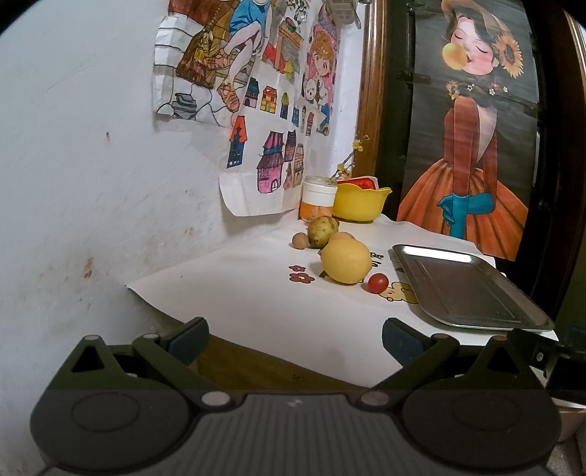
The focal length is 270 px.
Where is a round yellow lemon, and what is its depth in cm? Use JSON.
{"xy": [347, 261], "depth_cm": 31.3}
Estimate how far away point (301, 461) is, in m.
0.040
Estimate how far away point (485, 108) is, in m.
0.793
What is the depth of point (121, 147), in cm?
20.5
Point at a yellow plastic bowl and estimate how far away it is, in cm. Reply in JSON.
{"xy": [355, 204], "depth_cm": 68.2}
